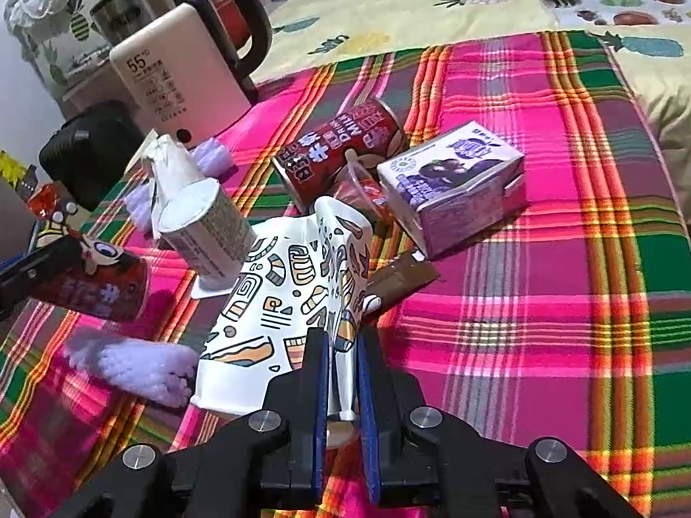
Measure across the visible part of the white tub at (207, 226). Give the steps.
True size ≈ 4.6 cm
Edges: (182, 257), (239, 213)
Apparent size = √((239 - 182)² + (257 - 213)²) = 72 px
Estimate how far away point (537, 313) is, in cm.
17.3
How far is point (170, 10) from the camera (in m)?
0.38
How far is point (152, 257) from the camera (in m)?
0.33
